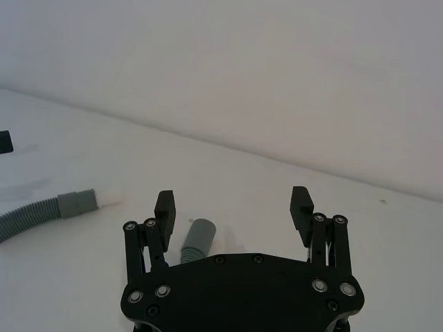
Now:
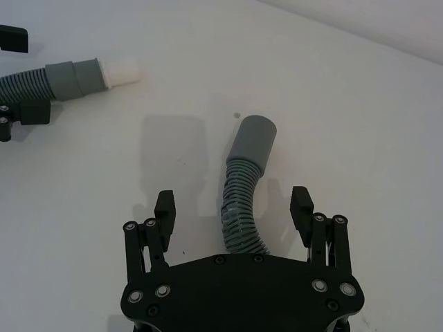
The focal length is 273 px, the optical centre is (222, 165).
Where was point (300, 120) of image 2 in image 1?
[235, 220]
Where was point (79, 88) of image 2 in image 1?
[79, 208]
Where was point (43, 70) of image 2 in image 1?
[55, 198]
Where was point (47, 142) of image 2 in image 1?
[51, 247]
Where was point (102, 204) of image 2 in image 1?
[89, 290]
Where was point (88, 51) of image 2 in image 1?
[85, 183]
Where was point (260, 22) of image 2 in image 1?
[206, 157]
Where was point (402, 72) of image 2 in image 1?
[304, 184]
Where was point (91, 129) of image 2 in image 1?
[85, 237]
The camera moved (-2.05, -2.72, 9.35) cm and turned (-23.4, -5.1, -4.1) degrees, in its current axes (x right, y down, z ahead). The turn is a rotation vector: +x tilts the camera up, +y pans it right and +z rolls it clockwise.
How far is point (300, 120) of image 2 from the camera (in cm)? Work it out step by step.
Same point in image 1: (235, 220)
Lens distortion: small
Without the rotation = (235, 220) rotated by (23.4, 5.1, 4.1) degrees = (260, 109)
Shift in x = 260 - 300 = -40 px
Pixels from centre = 260 - 222 = 38 px
Depth = (focal length · move right - pixels from centre · move ahead) / shift = (273 · (-2.05) - 38 · 9.35) / (-40) = (-559.65 - 355.3) / (-40) = -914.95 / (-40) = 22.9 cm
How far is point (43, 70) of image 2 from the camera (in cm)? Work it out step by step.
Same point in image 1: (55, 198)
Lens distortion: small
Without the rotation = (55, 198) rotated by (23.4, 5.1, 4.1) degrees = (83, 74)
Shift in x = 83 - 43 = 40 px
Pixels from centre = 83 - 222 = -139 px
Depth = (focal length · move right - pixels from centre · move ahead) / shift = (273 · (-2.05) - (-139) · 9.35) / 40 = (-559.65 - (-1299.65)) / 40 = 740 / 40 = 18.5 cm
